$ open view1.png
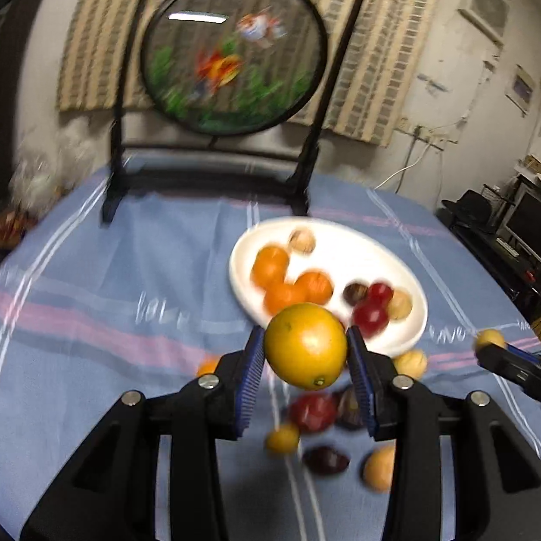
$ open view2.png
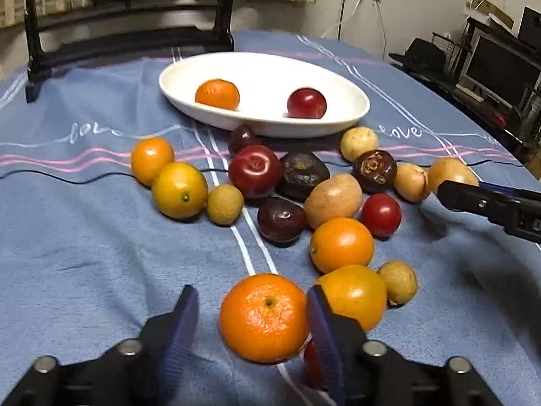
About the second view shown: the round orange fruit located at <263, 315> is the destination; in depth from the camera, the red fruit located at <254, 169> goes closer
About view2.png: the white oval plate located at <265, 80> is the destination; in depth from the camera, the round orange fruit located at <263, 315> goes farther
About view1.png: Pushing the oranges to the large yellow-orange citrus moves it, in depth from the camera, closer
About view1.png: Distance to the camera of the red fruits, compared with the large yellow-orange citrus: farther.
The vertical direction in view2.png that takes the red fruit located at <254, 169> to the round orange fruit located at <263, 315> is down.
